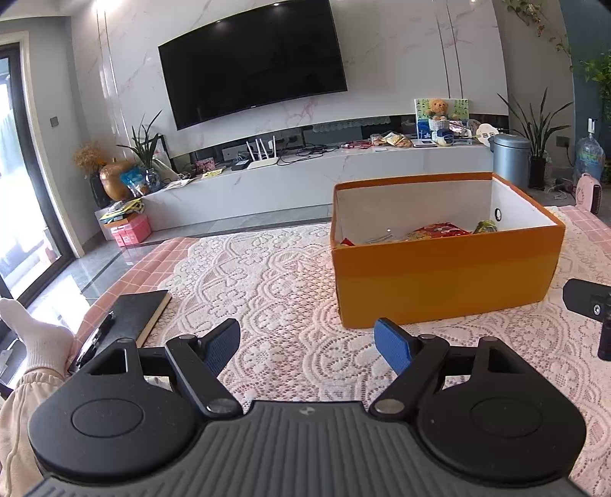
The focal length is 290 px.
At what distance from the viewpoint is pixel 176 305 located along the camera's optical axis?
17.19 inches

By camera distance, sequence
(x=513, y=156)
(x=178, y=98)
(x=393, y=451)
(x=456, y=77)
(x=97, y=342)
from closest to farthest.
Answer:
(x=393, y=451) → (x=97, y=342) → (x=513, y=156) → (x=456, y=77) → (x=178, y=98)

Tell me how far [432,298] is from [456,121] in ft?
5.685

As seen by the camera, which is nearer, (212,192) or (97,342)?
(97,342)

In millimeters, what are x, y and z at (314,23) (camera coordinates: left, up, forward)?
(-35, 1373, 1267)

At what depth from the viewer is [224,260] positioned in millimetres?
539

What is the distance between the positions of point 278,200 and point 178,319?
1.429m

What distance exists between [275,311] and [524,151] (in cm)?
163.5

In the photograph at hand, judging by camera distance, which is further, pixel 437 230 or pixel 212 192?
pixel 212 192

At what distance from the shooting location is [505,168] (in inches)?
51.34

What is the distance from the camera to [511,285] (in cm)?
27.7

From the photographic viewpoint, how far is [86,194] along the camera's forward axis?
6.443 feet

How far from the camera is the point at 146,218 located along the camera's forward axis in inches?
74.02

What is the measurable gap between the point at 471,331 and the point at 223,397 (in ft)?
1.013

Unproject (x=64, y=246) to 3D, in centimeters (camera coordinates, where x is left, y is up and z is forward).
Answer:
(220.4, 9.0, 186.8)

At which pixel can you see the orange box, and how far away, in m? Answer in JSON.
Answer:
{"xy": [443, 285], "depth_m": 0.286}

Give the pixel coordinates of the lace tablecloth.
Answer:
(266,291)

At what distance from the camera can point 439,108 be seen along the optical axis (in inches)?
59.39

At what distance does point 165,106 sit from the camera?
1679 millimetres
